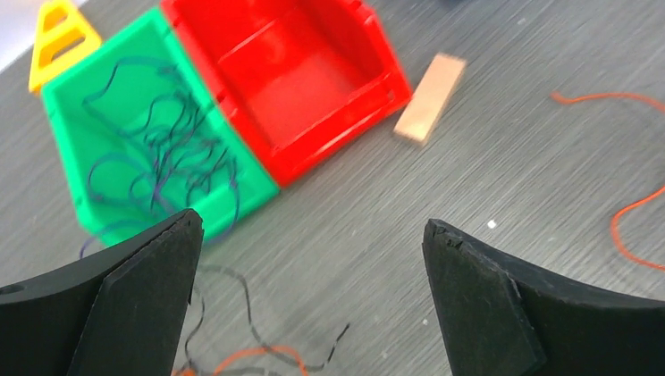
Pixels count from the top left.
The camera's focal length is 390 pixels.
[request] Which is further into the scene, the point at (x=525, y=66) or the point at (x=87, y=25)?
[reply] the point at (x=87, y=25)
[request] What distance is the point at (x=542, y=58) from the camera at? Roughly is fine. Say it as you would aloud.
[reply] three hundred millimetres
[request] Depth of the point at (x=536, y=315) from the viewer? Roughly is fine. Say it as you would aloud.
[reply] seventy-five millimetres
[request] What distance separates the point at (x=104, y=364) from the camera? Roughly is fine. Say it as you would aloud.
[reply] eighty-one millimetres
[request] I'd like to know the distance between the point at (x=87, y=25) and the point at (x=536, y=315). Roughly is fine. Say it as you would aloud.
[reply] five hundred thirteen millimetres
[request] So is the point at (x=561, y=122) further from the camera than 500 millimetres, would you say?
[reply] nope
